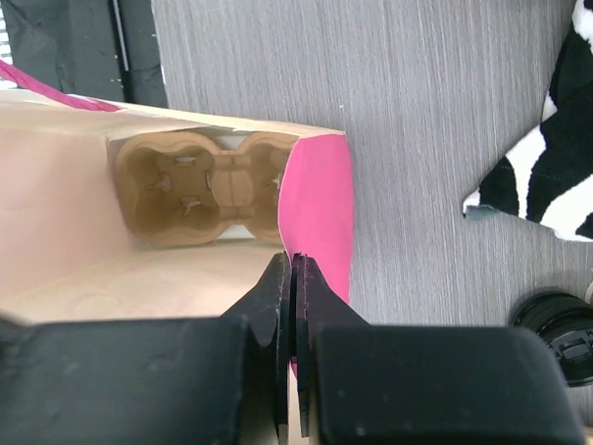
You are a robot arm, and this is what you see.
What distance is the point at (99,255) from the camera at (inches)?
14 in
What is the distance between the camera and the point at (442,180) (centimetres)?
40 cm
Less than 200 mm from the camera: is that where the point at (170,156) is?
no
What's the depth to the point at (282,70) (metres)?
0.38 m
